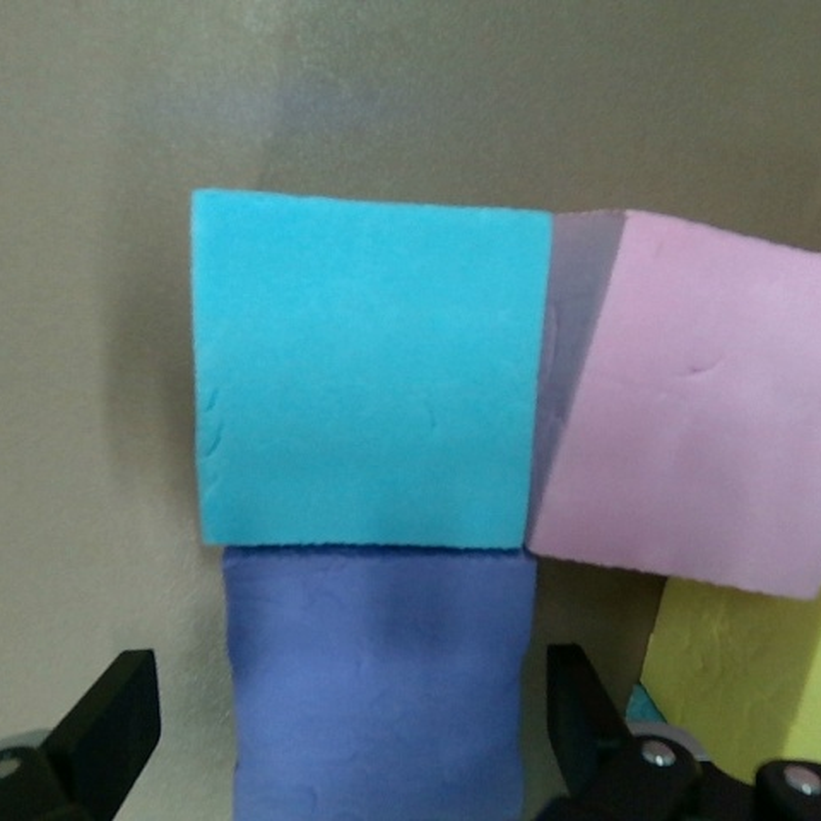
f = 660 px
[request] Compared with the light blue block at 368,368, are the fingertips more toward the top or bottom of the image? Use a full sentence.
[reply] The fingertips are closer to the bottom edge than the light blue block at 368,368.
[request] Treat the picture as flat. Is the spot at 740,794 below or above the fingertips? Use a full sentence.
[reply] In the picture, the spot at 740,794 is below the fingertips.
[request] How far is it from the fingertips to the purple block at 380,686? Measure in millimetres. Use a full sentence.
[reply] The purple block at 380,686 sits 46 millimetres from the gripper's fingertips.
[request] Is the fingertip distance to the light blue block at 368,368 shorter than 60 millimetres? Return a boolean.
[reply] False
